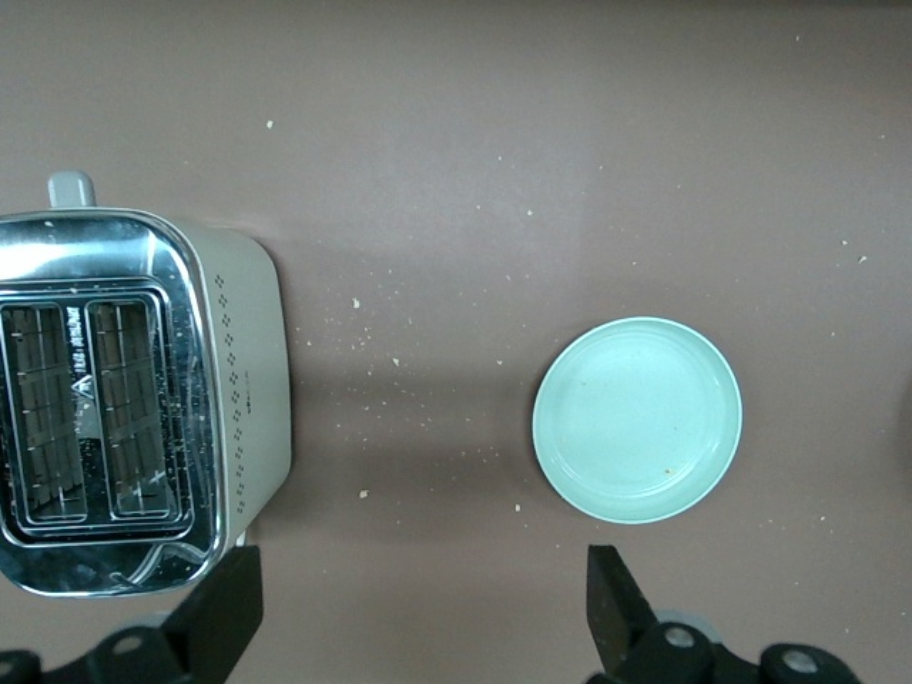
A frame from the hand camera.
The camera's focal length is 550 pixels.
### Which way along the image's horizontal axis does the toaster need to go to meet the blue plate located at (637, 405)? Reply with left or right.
right

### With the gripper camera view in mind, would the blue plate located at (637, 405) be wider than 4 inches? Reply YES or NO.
YES

